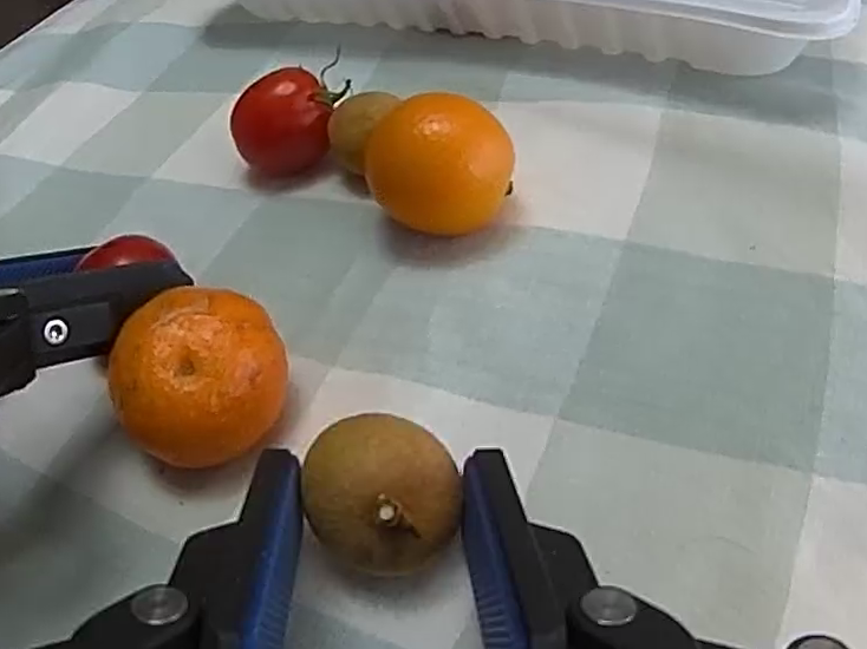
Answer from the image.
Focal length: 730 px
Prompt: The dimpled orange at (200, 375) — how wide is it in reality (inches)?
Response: 1.5 inches or so.

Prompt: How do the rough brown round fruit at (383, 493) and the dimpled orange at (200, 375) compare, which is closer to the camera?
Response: The rough brown round fruit, by the look of it.

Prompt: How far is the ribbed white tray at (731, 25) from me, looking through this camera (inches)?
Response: It's roughly 6.8 inches from the lens.

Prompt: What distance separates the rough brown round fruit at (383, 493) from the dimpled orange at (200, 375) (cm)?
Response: Looks like 5.0 centimetres.

